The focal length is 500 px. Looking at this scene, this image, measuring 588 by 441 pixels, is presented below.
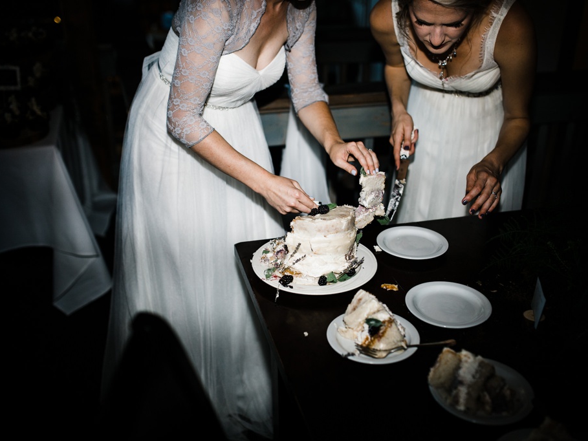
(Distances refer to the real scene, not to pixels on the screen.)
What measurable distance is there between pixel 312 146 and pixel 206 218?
0.82m

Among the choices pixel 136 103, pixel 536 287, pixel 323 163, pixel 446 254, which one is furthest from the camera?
pixel 323 163

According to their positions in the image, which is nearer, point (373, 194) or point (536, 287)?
point (536, 287)

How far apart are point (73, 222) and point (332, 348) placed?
226 cm

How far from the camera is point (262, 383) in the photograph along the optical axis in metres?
2.34

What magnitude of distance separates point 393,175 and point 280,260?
118 centimetres

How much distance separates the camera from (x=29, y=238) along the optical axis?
3.07m

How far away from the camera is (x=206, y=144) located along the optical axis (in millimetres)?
1785

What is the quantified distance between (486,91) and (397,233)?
94cm

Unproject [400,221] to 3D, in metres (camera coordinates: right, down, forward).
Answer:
(0.58, 0.01, 2.73)

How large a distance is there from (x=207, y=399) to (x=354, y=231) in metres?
0.72

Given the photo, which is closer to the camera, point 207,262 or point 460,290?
point 460,290

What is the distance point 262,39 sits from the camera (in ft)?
6.44

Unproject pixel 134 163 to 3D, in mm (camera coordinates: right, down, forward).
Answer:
(-660, -236, 2090)

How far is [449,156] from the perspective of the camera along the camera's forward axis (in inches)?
97.8

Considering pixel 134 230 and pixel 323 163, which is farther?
pixel 323 163

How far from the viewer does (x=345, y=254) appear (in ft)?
5.17

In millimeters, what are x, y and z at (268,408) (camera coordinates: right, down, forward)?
(-118, 883, 2359)

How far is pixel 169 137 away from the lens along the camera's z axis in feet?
6.73

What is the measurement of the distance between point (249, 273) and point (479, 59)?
135 centimetres

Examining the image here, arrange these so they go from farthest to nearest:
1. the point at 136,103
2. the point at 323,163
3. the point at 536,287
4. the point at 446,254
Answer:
the point at 323,163, the point at 136,103, the point at 446,254, the point at 536,287

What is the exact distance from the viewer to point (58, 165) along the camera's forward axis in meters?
2.94

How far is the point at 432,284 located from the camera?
1.53m
